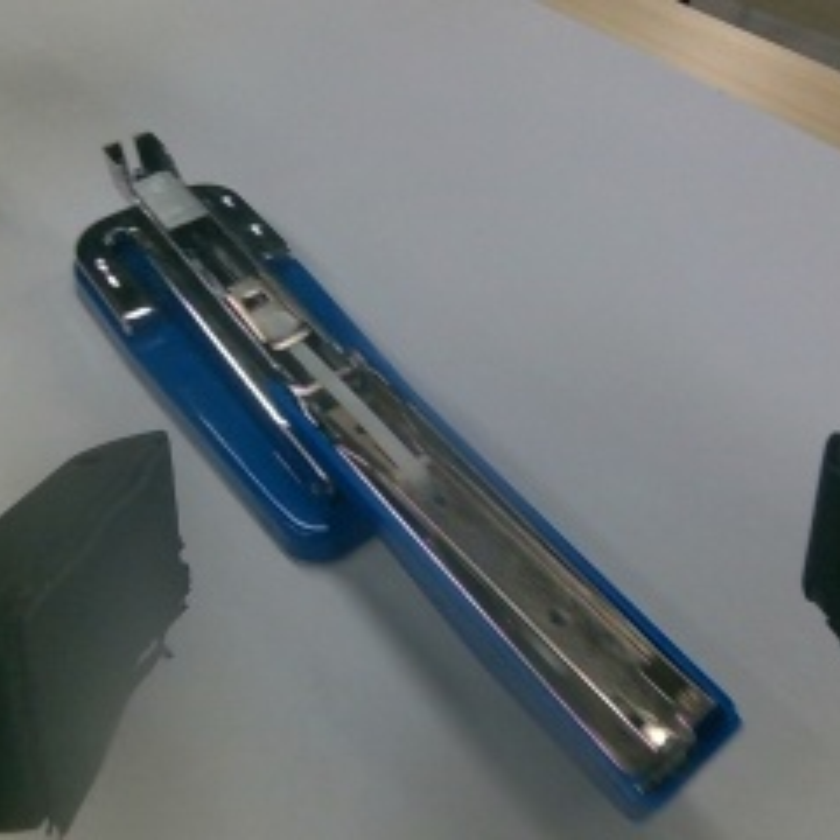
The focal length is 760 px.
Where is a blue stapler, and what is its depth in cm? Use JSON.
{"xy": [348, 463], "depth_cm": 16.0}
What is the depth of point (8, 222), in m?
0.255
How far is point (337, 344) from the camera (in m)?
0.180
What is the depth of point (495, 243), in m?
0.252
